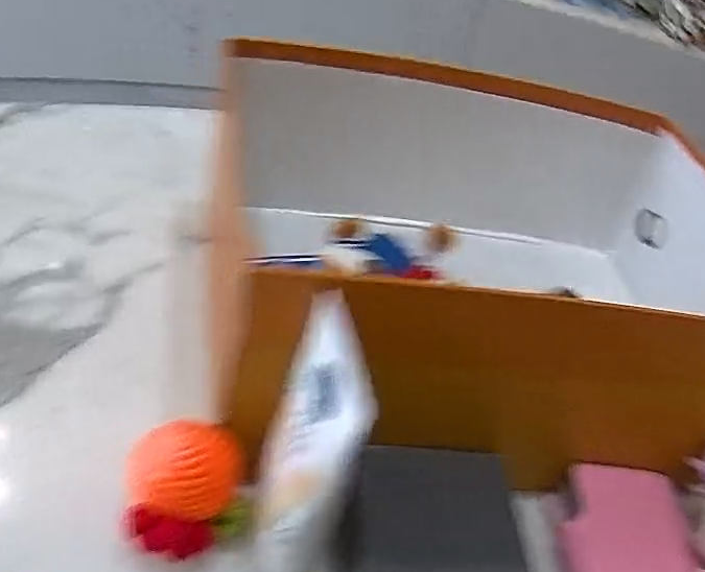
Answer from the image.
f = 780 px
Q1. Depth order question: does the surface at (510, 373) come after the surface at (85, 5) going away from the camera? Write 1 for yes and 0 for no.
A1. 0

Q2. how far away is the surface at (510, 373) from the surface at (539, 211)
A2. 24.1 cm.

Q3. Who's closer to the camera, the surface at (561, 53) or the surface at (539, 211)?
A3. The surface at (539, 211).

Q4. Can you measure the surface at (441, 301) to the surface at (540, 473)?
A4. 12.2 cm.

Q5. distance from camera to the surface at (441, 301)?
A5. 26.5 cm.

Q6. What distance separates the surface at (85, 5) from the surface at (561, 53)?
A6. 96.3 cm.

